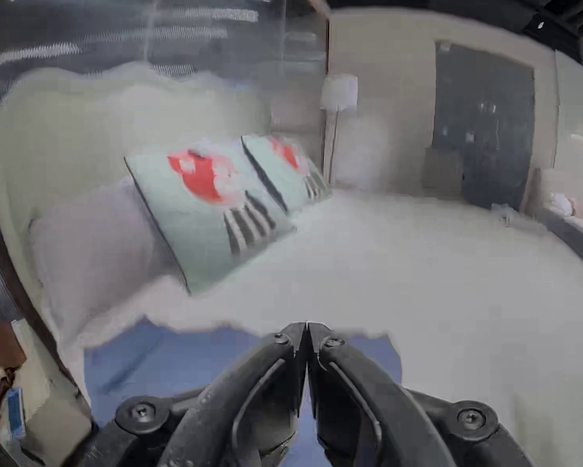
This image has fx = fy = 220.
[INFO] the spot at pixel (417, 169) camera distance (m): 2.383
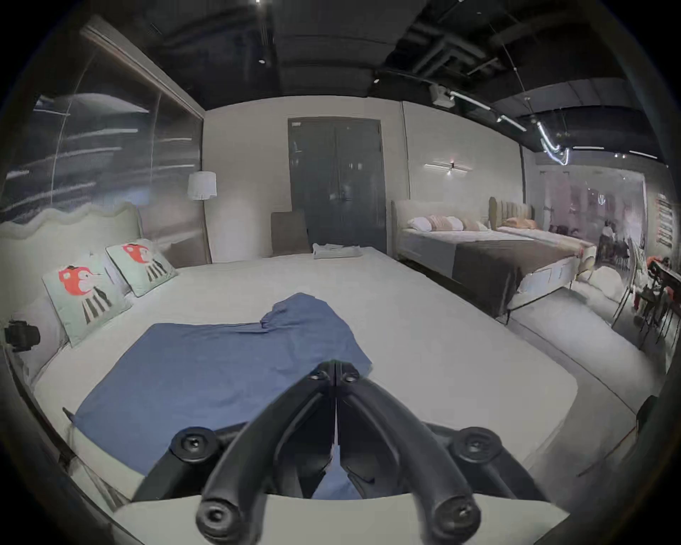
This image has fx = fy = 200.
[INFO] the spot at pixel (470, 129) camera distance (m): 2.802
